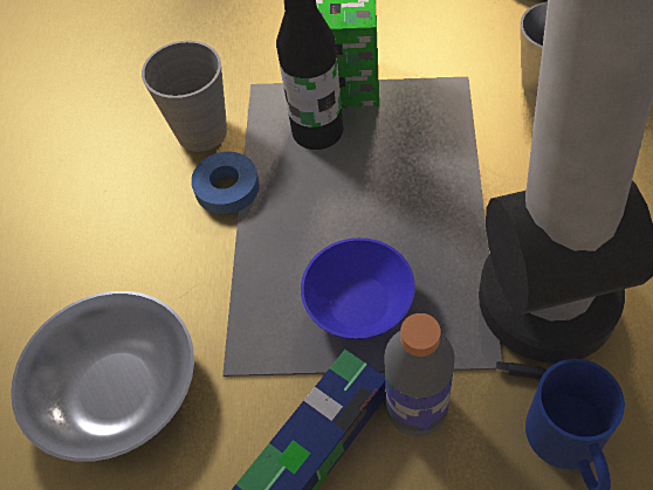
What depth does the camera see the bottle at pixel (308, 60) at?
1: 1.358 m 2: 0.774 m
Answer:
2
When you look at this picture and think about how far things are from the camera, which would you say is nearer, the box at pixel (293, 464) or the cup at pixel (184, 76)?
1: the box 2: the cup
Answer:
1
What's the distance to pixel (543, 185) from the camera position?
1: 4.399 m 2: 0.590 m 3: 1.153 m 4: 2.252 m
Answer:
2
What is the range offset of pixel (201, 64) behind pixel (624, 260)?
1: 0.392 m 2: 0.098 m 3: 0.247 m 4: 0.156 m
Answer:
3
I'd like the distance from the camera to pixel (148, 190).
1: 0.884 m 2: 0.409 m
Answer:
1
